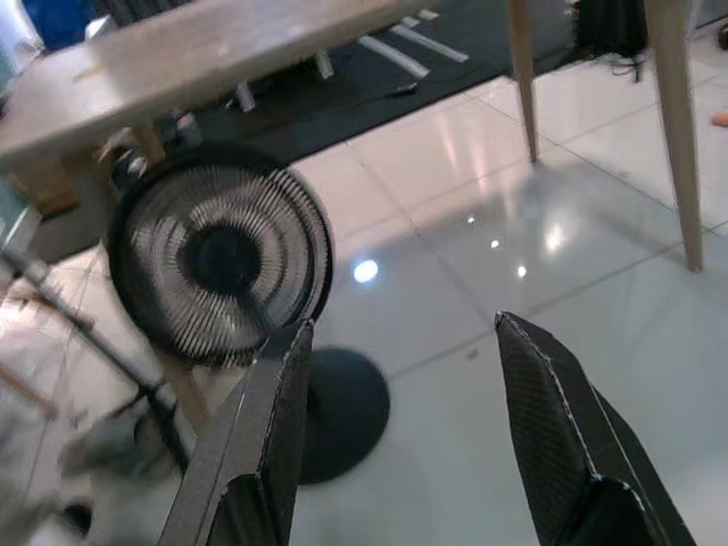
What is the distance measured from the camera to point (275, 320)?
2.178 ft

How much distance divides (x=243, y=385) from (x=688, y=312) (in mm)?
1014

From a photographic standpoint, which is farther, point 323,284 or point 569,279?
point 569,279

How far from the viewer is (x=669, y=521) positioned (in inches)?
2.43

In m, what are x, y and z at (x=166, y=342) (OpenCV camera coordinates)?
(-0.273, 0.095, 0.625)

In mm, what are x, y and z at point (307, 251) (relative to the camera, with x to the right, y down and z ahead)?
(-89, -30, 676)

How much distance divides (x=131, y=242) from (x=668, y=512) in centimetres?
64.2

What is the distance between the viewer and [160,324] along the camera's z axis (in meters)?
0.621

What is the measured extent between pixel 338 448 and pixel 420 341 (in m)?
0.272

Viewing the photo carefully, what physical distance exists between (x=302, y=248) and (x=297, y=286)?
55 mm

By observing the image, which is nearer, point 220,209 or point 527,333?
point 527,333

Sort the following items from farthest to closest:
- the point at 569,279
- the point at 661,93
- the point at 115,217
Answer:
1. the point at 569,279
2. the point at 661,93
3. the point at 115,217

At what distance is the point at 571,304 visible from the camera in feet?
3.119

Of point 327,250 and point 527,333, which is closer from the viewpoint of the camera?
point 527,333

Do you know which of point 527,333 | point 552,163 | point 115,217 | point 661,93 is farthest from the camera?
point 552,163

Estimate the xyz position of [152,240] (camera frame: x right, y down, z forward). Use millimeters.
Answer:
(-284, -42, 610)

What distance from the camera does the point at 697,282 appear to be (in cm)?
92.0

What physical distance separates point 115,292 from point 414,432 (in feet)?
1.787

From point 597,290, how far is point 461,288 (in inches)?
11.05

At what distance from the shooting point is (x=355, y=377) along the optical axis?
0.910m

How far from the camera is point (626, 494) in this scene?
6.3cm

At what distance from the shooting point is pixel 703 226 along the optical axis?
1.023m

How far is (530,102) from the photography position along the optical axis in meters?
1.254
